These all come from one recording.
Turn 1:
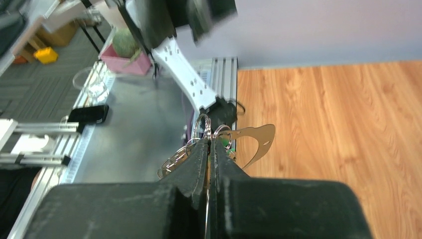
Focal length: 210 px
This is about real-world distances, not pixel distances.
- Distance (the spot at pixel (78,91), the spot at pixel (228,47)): 183.8 centimeters
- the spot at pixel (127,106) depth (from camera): 73.3 centimeters
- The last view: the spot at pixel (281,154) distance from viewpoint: 55.7 centimeters
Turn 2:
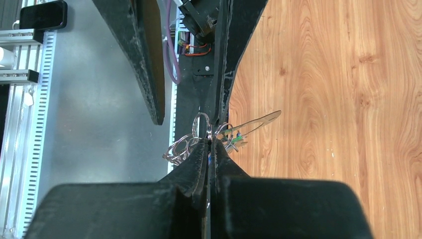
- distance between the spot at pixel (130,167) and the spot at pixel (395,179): 54.2 centimeters
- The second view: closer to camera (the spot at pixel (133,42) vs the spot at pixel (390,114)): the spot at pixel (133,42)
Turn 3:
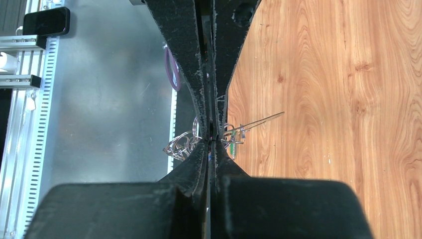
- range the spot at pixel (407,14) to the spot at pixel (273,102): 33.0 centimeters
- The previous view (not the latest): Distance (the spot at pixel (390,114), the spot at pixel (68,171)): 72.3 centimeters
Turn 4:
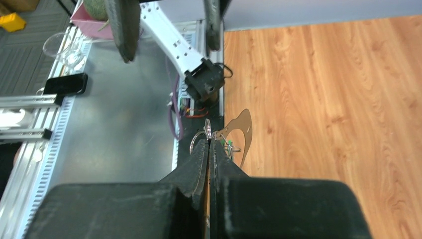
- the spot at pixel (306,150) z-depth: 50.9 centimeters
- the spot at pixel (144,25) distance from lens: 46.4 centimeters
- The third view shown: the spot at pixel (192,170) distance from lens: 8.8 centimeters
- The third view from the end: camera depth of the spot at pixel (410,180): 39.7 centimeters
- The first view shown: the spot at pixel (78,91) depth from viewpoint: 201.8 centimeters
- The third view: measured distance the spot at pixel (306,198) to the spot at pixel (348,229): 0.6 centimeters
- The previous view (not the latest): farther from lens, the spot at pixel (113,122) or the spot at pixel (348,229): the spot at pixel (113,122)
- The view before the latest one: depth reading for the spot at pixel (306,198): 3.2 centimeters
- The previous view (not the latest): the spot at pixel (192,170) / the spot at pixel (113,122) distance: 49.0 centimeters
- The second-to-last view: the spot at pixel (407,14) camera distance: 44.3 centimeters
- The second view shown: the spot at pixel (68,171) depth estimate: 51.8 centimeters
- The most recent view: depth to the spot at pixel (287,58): 61.9 centimeters
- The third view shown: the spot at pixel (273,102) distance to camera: 46.7 centimeters
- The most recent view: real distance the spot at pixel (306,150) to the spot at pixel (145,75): 50.2 centimeters
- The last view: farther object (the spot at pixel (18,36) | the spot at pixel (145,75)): the spot at pixel (18,36)
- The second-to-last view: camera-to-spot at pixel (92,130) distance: 53.0 centimeters
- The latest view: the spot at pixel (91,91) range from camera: 66.9 centimeters
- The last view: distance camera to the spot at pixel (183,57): 46.0 centimeters
